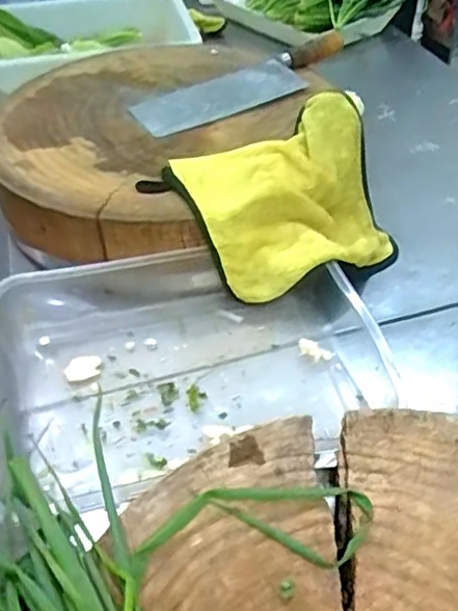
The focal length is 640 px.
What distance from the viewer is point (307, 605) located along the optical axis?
1.229 ft

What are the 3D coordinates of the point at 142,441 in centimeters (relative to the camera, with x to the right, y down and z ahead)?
(-7.5, 11.8, 56.7)

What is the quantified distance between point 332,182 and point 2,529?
0.45 m

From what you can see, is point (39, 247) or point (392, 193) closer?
point (39, 247)

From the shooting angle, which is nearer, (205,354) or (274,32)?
(205,354)

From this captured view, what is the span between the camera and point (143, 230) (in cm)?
64.1

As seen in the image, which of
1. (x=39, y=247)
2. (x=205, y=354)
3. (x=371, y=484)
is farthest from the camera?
(x=39, y=247)

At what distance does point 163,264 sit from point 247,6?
739 mm

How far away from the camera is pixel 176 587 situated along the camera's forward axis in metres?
0.39

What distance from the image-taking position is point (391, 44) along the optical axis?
1162mm

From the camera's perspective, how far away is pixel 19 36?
1012 mm

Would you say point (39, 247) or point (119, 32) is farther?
point (119, 32)

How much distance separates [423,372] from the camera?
0.60 metres

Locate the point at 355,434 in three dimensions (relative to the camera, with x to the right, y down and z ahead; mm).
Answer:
(89, 91, 449)

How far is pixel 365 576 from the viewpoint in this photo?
0.38 m

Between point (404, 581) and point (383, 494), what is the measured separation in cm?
5.6

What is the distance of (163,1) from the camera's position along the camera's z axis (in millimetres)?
1118

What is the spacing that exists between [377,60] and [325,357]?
772 mm

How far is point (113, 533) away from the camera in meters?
0.41

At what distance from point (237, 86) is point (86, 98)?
19.3 cm

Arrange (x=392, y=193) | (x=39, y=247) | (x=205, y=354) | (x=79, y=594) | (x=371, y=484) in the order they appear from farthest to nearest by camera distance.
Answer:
(x=392, y=193) → (x=39, y=247) → (x=205, y=354) → (x=371, y=484) → (x=79, y=594)

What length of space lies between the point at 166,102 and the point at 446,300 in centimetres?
42.8

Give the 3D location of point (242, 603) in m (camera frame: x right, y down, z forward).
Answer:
(0.008, 0.174, 0.379)
